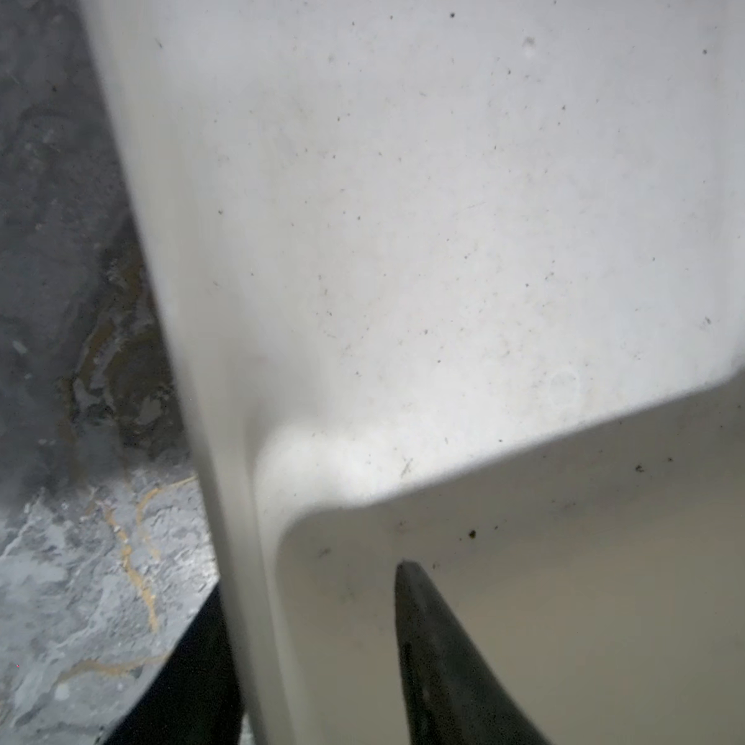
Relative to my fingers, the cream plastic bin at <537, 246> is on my right.
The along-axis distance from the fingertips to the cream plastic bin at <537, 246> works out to 0.072 m.
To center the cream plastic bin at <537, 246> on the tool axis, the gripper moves 0.069 m right and 0.056 m up.
